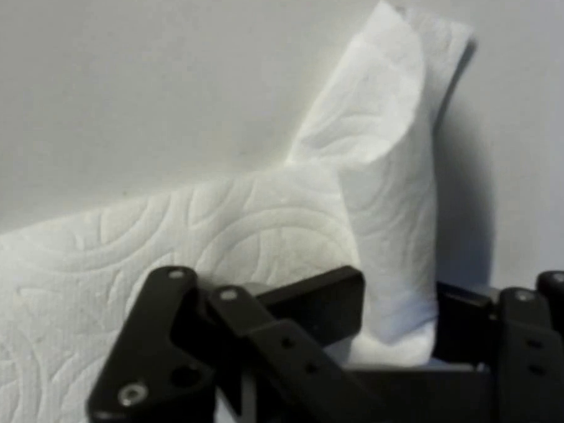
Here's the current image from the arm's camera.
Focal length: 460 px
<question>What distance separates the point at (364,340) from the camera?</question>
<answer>14.7 cm</answer>
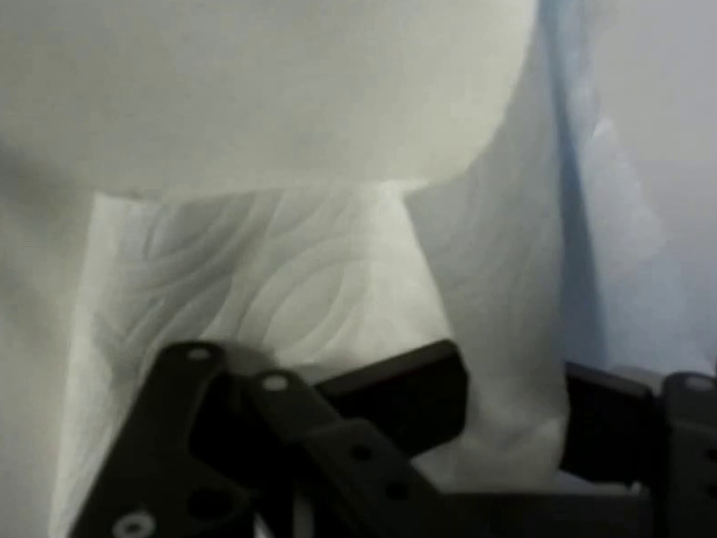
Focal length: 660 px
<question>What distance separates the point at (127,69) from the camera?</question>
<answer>12.3 cm</answer>
